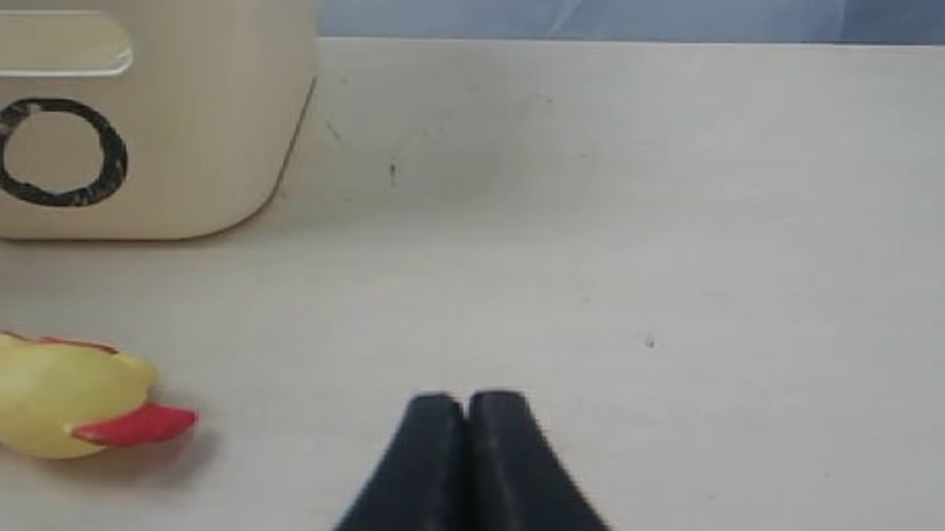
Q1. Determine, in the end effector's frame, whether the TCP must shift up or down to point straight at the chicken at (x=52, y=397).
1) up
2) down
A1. 2

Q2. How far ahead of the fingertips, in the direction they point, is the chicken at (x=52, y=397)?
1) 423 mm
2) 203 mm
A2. 2

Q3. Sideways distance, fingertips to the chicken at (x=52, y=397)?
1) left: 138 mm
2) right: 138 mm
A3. 1

